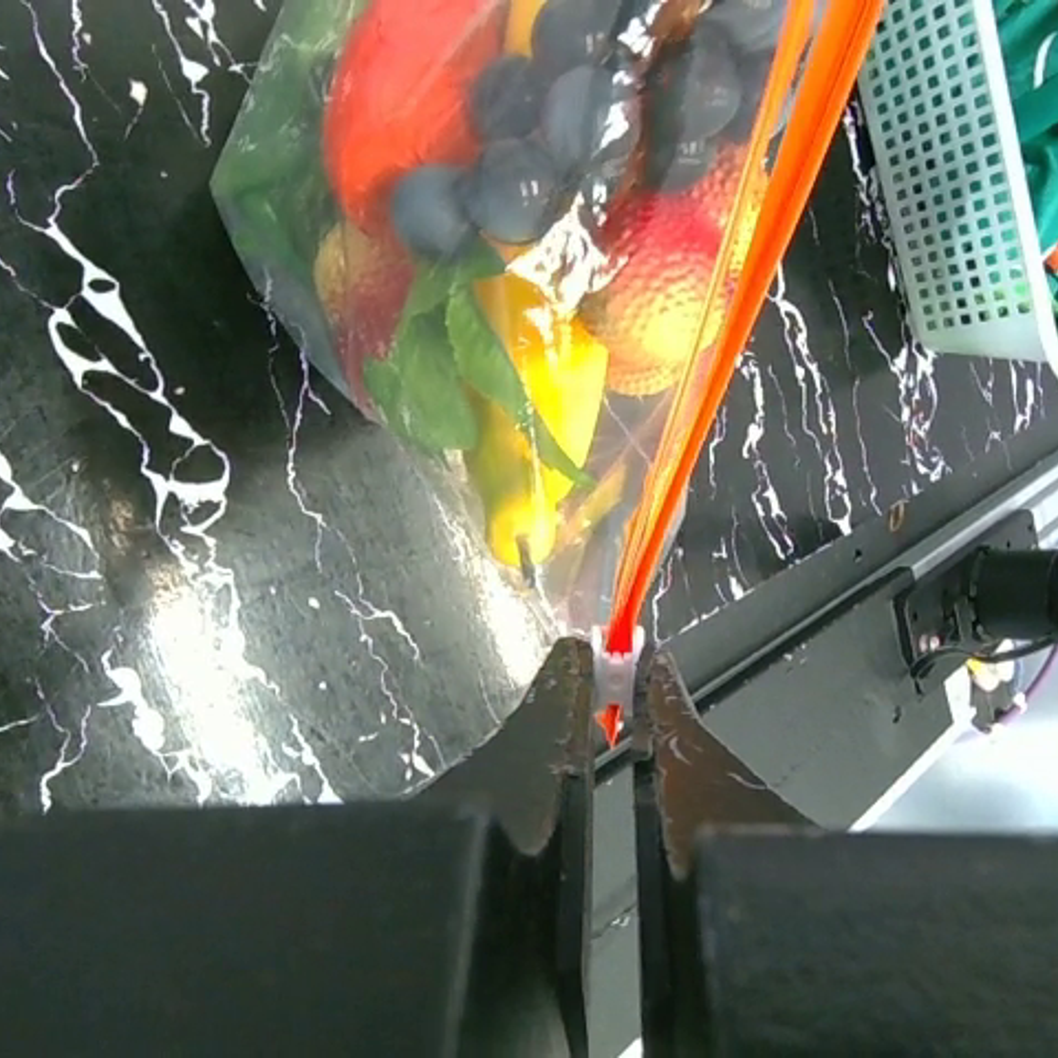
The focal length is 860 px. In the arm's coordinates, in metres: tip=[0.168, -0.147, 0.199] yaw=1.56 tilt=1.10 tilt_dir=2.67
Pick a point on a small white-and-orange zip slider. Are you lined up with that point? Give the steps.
Small white-and-orange zip slider: pixel (616, 655)
Where the gripper would land if it went straight down: (253, 615)
Offset right in the image ≈ -0.013 m (measured parallel to the ground, though from here the point appears right of the landing spot)
Offset up in the image ≈ 0.000 m
Image right, in the arm's axes = (cos(yaw), sin(yaw)) = (cos(1.56), sin(1.56)) = (0.011, 1.000)
Image up, in the arm's axes = (-sin(yaw), cos(yaw)) = (-1.000, 0.011)
Move = offset right × image right + offset up × image up = -0.013 × (0.011, 1.000) + 0.000 × (-1.000, 0.011) = (0.000, -0.013) m
New position = tip + move = (0.168, -0.147) + (0.000, -0.013) = (0.168, -0.160) m
Distance to move = √(0.000² + (-0.013)²) = 0.013 m
Lined up (within 0.02 m)? 0.013 < 0.02, so yes
